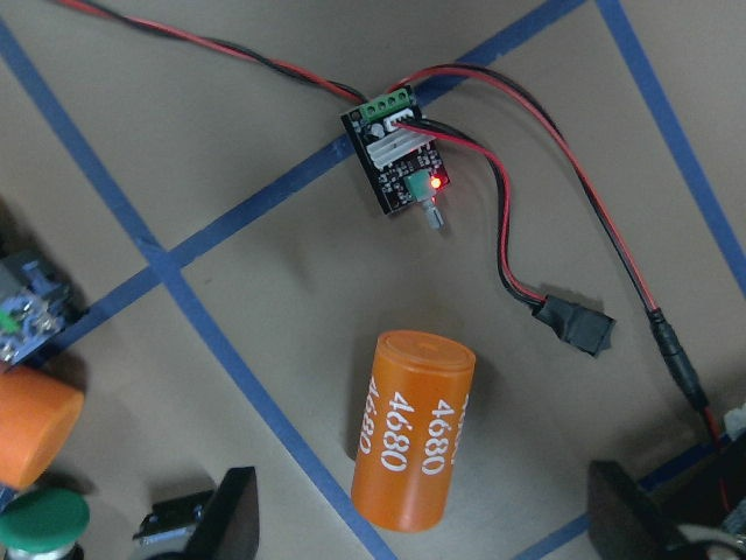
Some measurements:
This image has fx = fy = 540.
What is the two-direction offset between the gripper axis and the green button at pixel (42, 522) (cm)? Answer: left 17.0, down 6.5
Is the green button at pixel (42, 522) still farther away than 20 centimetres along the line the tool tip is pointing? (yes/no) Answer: no
